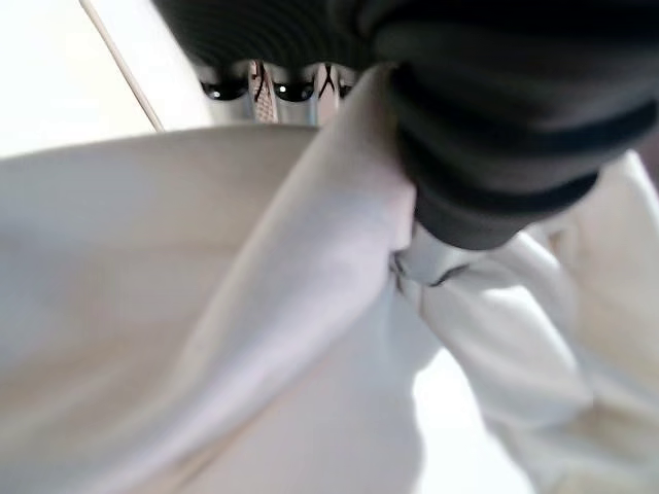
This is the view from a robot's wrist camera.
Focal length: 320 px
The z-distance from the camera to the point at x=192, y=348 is 7.4 centimeters.
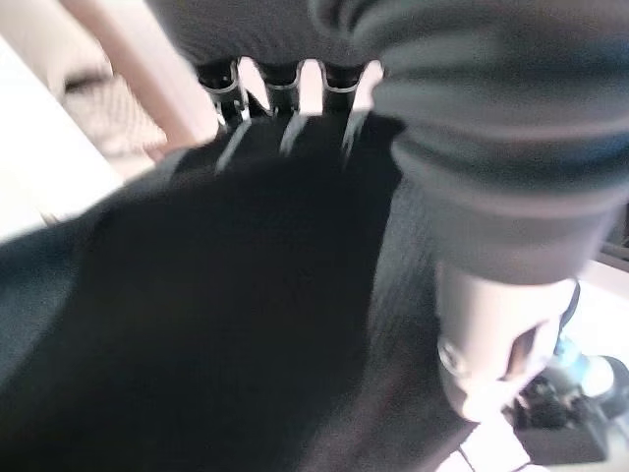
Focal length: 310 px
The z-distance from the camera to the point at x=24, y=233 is 8.4 centimeters.
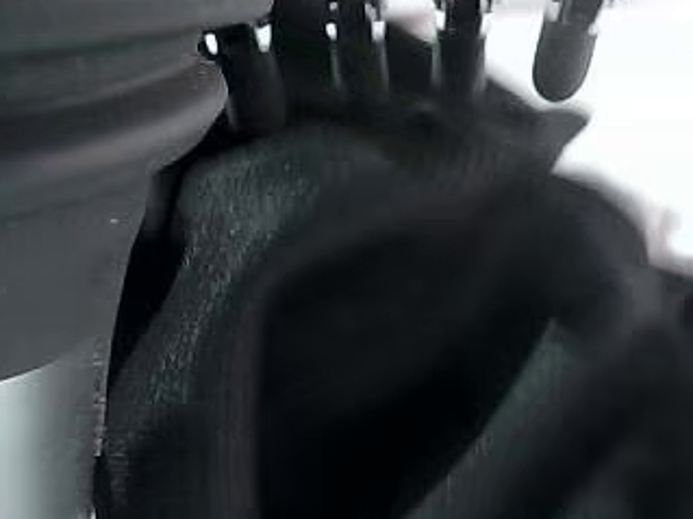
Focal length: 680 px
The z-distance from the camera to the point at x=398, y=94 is 16.2 centimeters.
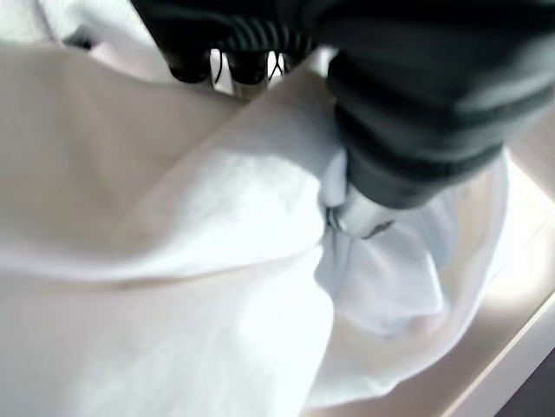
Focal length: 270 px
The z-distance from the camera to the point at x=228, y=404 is 9.3 centimeters.
